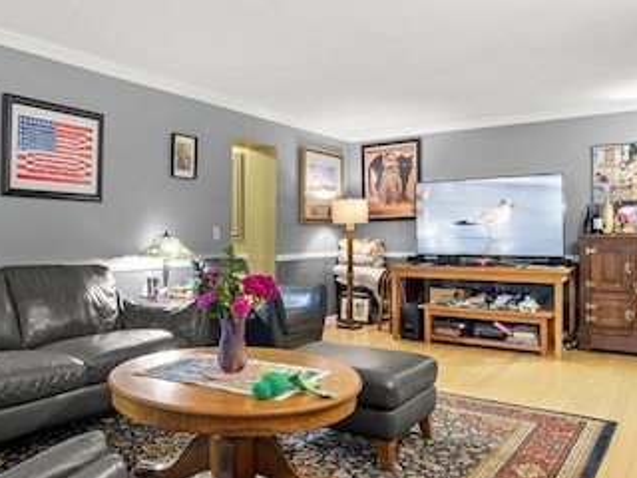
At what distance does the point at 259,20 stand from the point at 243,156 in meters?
3.03

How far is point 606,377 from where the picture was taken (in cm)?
477

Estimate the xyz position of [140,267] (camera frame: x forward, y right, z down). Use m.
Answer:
(4.41, -1.39, 0.22)

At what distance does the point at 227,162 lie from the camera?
17.7 ft

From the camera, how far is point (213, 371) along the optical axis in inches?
95.8

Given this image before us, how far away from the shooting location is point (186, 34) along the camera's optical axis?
11.8 feet

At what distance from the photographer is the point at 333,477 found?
94.7 inches

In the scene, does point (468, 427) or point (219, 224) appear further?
point (219, 224)

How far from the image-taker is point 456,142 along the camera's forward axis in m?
6.86

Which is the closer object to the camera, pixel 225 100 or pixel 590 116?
pixel 225 100

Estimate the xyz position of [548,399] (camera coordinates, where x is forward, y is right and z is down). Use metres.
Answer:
(4.10, 1.42, 1.02)

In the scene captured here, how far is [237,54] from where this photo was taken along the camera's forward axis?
4052 mm

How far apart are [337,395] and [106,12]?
2.44 m

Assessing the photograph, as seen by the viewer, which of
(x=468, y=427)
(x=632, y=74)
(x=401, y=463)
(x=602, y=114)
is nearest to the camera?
(x=401, y=463)

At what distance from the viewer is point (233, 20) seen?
340cm

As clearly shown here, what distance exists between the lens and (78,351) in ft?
9.75

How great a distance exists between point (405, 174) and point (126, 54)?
156 inches

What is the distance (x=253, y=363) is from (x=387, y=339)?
3.59 meters

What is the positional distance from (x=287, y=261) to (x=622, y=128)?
11.1 ft

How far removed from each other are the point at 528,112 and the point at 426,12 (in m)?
3.31

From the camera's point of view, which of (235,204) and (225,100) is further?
(235,204)

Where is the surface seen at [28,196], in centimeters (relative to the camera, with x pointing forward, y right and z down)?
(358, -189, -28)

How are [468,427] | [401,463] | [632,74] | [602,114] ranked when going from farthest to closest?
[602,114]
[632,74]
[468,427]
[401,463]
